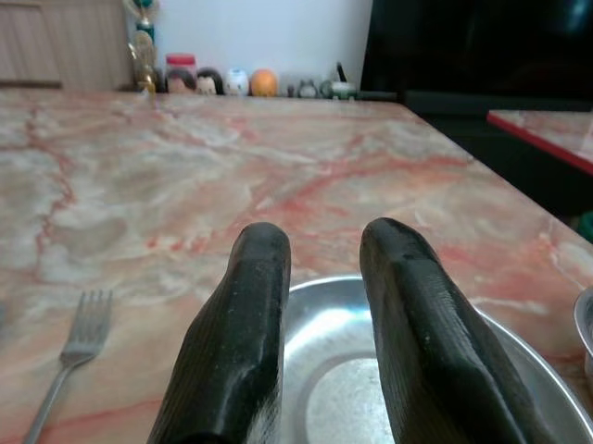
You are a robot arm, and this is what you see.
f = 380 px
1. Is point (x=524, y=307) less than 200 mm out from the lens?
No.
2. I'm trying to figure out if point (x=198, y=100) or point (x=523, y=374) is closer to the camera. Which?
Point (x=523, y=374).
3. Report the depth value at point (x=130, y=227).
366 mm.
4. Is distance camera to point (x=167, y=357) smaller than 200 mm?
No.
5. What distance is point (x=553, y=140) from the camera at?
720 mm.
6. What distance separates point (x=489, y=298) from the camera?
308 mm.
